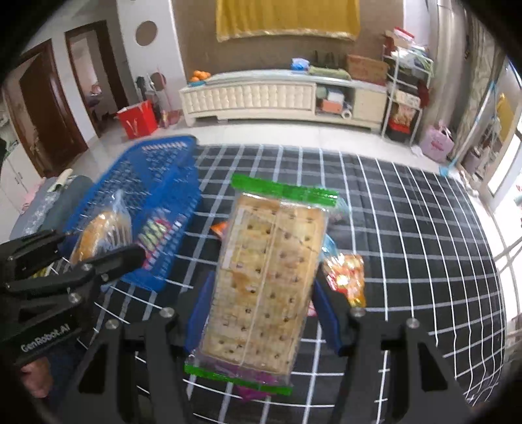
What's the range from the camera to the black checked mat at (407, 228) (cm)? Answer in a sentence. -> Measured from the camera, the black checked mat at (407, 228) is 30.7 cm away.
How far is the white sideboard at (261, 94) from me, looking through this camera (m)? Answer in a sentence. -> Relative to the camera, the white sideboard at (261, 94) sits at a depth of 1.313 m.
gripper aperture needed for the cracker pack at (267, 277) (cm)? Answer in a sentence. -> The cracker pack at (267, 277) is approximately 5.1 cm in width.
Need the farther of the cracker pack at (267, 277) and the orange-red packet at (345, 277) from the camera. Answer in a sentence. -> Comparing how far the cracker pack at (267, 277) and the orange-red packet at (345, 277) are from the camera, the farther is the orange-red packet.
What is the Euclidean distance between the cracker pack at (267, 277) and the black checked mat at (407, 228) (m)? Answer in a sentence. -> The vector from the cracker pack at (267, 277) to the black checked mat at (407, 228) has a length of 0.344 m.
